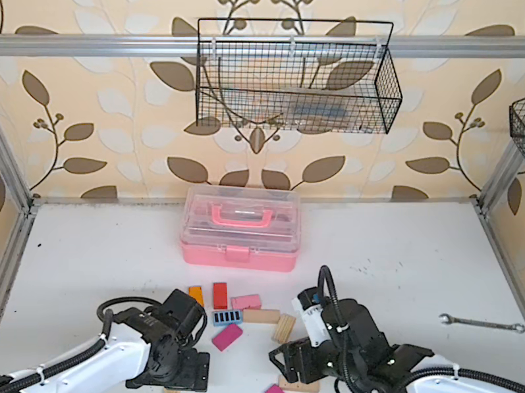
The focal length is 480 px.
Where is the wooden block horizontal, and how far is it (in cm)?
(257, 314), 101.6 cm
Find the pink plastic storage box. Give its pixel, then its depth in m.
(246, 228), 1.016 m
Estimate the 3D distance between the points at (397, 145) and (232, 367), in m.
0.638
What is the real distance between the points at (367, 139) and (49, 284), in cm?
79.8
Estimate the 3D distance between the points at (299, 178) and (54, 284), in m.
0.638
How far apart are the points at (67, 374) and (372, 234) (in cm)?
85.2
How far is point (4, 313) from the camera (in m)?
1.040
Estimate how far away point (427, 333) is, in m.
0.987
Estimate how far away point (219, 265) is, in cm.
107.1
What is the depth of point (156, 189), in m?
1.241
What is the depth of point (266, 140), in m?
1.128
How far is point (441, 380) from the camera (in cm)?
57.8
